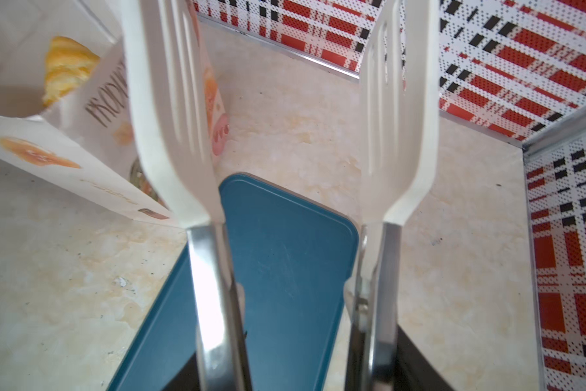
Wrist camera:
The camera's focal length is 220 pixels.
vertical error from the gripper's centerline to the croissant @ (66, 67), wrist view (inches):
up: 4
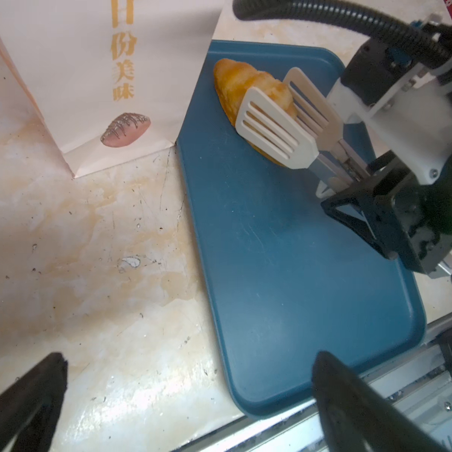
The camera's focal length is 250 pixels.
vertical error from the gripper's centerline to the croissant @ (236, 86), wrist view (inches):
up: 3
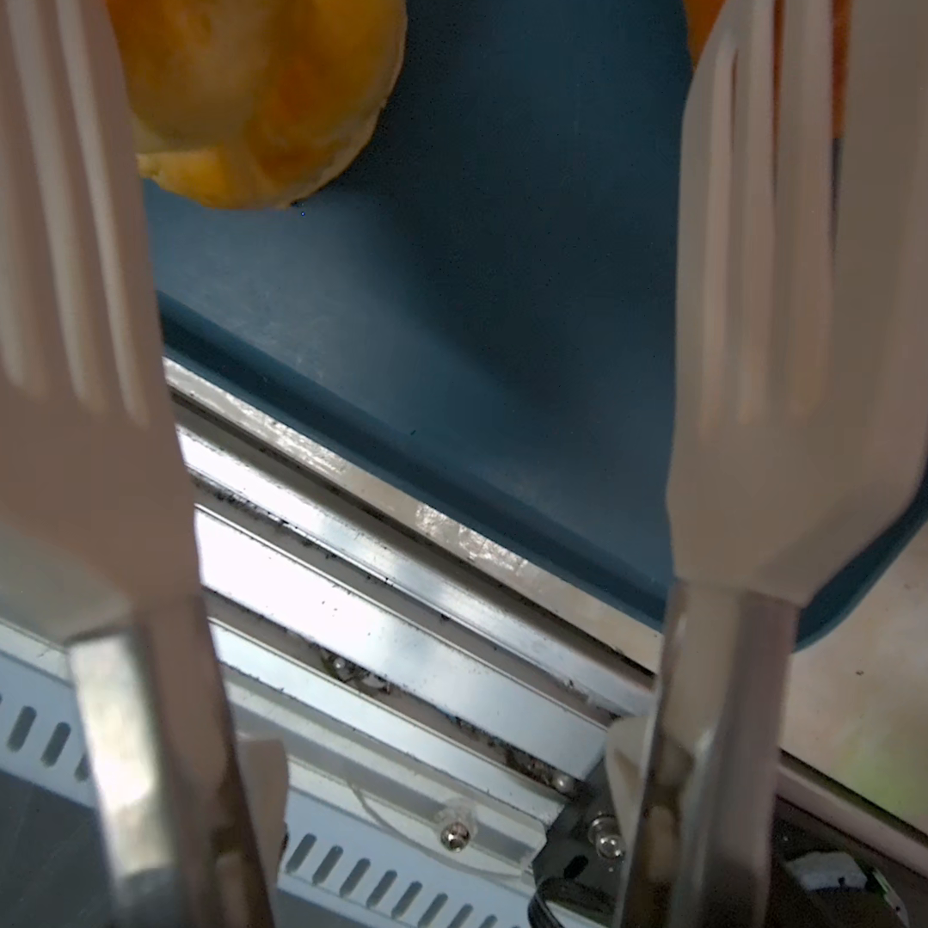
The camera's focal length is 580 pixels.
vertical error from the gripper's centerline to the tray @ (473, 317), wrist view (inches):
up: 2
